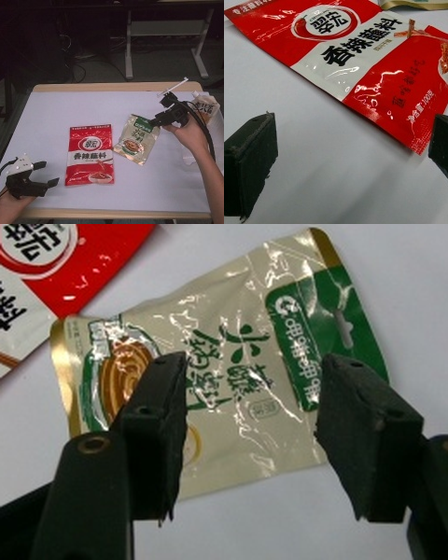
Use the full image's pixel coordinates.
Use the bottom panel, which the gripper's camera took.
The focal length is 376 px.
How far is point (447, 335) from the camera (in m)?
0.21
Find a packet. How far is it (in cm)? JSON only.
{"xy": [240, 379], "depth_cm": 20.7}
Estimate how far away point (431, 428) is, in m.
0.19
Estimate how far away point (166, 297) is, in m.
0.23
